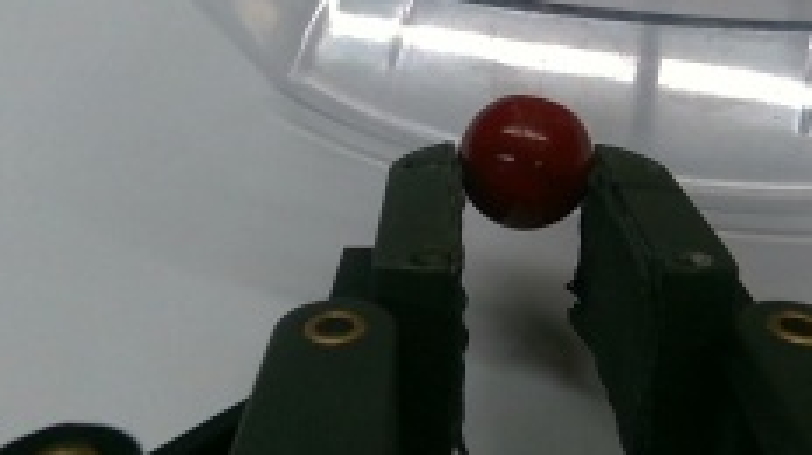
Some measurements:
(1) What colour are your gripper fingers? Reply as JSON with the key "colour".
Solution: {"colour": "black"}
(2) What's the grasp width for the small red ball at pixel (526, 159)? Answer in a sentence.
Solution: It's about 1.5 centimeters across.
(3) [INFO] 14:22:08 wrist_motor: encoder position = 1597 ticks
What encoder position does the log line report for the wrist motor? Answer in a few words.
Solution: 1597 ticks
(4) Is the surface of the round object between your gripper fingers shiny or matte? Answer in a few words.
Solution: Shiny, with bright highlights
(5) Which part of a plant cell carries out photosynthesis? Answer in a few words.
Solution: The chloroplast
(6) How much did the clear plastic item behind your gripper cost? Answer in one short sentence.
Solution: I can't tell its price from a photo.
